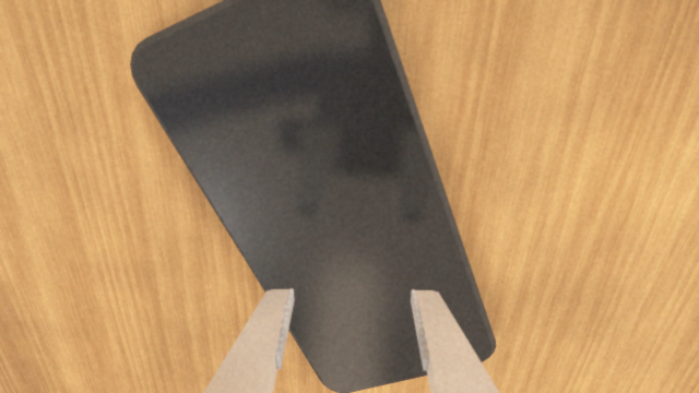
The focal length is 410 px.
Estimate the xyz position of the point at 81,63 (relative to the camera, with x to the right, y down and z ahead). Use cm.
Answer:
(-8.0, -4.0, 12.4)

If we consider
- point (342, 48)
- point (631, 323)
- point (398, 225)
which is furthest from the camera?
point (631, 323)

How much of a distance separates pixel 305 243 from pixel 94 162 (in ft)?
0.249

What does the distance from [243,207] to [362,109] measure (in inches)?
1.99

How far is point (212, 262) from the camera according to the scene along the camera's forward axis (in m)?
0.155

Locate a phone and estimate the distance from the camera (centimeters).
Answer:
(317, 174), 12.7 centimeters

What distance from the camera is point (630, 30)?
11.1cm

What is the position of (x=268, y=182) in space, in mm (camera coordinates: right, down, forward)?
(-25, -4, 129)

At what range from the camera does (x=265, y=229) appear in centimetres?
13.7

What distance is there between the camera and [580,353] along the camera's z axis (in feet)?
0.544

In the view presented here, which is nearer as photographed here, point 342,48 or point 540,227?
point 342,48

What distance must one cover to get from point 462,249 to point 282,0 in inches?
3.66

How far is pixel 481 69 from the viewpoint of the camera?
11.8 cm

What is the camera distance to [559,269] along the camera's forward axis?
14.8cm

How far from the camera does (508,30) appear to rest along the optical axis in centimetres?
11.3

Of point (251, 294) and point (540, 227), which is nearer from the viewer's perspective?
point (540, 227)

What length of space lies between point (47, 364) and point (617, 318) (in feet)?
0.796

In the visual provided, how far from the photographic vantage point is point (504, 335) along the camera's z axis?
0.164 m
